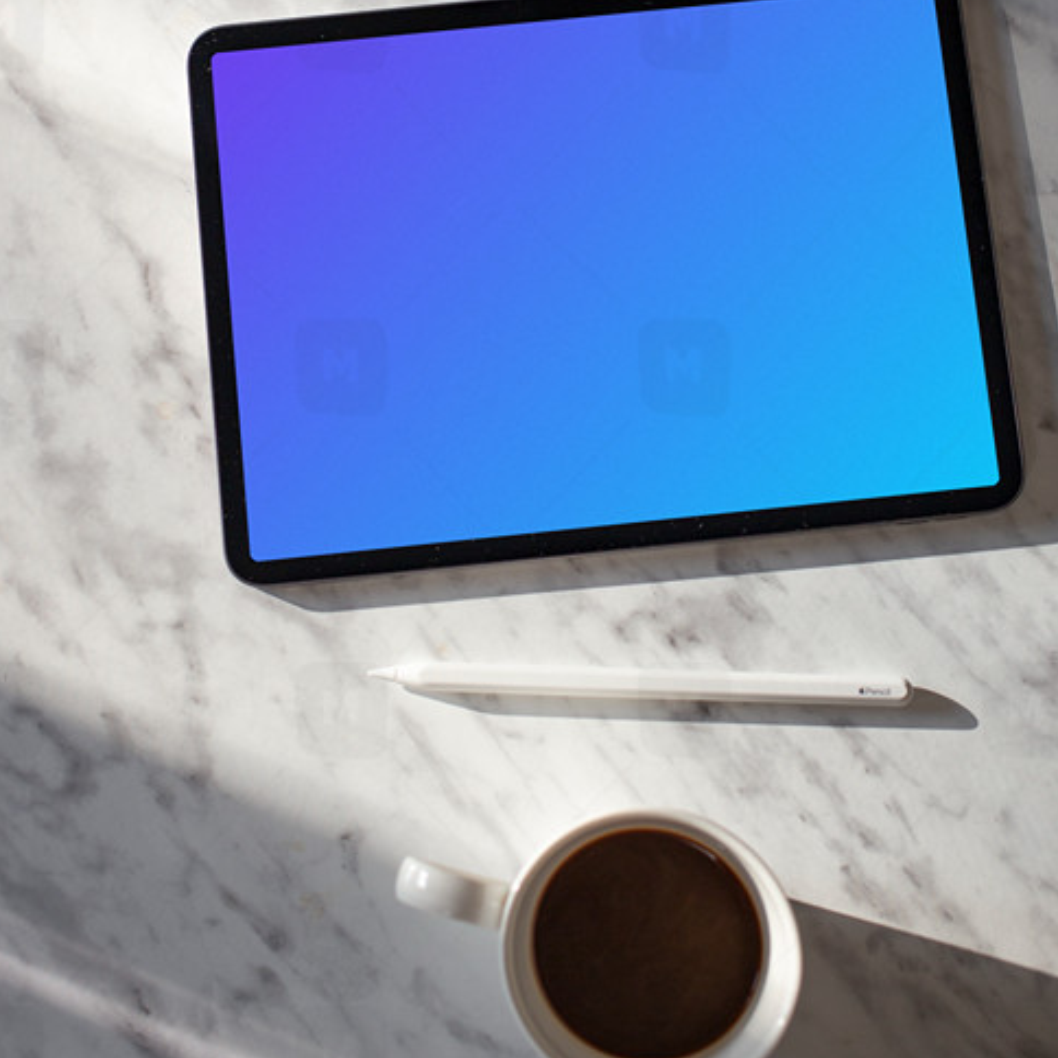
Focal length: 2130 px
the tablet at (597,269) depth estimate ... 67.5 cm
sensor-to-white mug at (637,956) distance ... 62.0 cm
